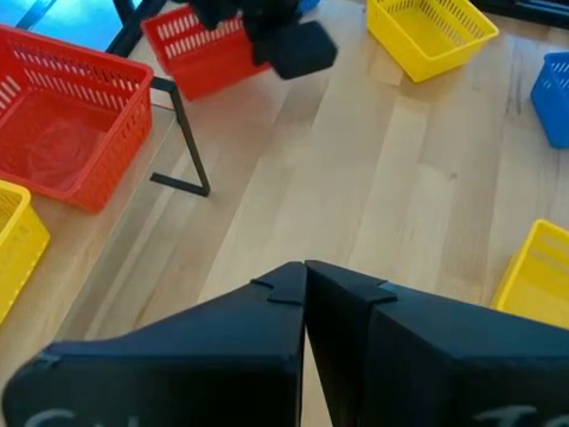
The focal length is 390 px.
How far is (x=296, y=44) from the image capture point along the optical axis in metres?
0.366

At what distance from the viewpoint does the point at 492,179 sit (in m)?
0.484

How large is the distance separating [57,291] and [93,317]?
0.156 meters

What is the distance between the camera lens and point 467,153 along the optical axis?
50.0 cm

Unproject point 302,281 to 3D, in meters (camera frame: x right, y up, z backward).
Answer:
(0.004, -0.015, -0.086)

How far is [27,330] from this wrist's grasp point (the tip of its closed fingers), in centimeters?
22.6

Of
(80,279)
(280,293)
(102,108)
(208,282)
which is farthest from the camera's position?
(208,282)

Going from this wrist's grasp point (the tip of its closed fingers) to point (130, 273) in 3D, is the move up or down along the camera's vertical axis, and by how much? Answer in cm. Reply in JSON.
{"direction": "down", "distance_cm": 4.6}

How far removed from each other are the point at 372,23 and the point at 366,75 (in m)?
0.085

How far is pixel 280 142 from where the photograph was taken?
496mm

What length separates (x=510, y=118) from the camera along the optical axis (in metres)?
0.527

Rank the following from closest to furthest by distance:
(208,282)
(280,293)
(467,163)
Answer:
(280,293)
(208,282)
(467,163)

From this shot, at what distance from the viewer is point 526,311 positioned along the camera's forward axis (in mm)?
413

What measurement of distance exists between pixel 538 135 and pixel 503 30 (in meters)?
0.196

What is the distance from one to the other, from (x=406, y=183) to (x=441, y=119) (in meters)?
0.116

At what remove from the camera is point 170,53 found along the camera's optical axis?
1.590 ft

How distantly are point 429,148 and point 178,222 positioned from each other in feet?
1.076

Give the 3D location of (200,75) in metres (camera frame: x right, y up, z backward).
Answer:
(-0.112, 0.184, -0.506)

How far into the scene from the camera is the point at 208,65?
19.83 inches

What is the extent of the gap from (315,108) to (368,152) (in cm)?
9.4

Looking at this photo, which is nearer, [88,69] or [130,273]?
[88,69]

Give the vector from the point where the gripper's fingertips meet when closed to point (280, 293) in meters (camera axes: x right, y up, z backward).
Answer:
(-0.005, 0.005, 0.038)

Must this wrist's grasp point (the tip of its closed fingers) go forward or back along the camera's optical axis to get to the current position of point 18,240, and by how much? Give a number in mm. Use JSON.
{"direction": "forward", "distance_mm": 121}

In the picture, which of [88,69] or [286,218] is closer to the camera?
[88,69]

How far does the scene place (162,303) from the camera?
15.80 inches

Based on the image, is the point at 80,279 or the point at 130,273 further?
the point at 130,273

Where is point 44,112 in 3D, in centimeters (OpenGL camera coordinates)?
(-20.6, 8.7, -31.6)
